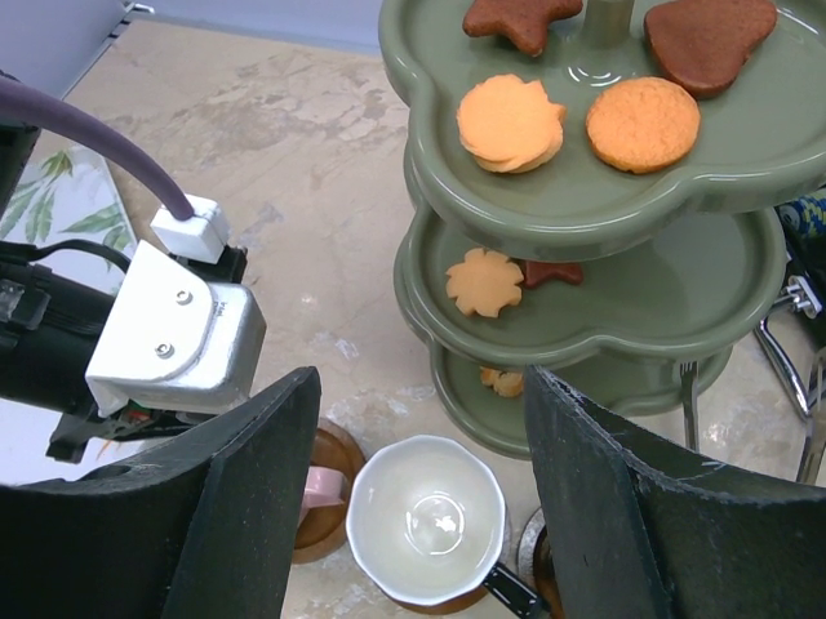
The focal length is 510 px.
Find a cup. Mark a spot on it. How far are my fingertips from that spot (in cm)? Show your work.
Where the fingertips would meet: pixel (418, 378), depth: about 14.9 cm
Cup: pixel (426, 515), depth: about 28.3 cm
Ahead = object depth - fingertip depth = 28.3 - 14.9 = 13.4 cm
Right of the fingertips: about 0.3 cm
Down from the fingertips: about 9.3 cm
Straight-line distance = sqrt(ahead^2 + right^2 + down^2) = sqrt(13.4^2 + 0.3^2 + 9.3^2) = 16.3 cm
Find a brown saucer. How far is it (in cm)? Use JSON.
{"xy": [323, 534], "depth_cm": 36.6}
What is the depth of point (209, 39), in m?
0.654
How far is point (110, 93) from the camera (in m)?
0.628
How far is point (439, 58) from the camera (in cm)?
22.2
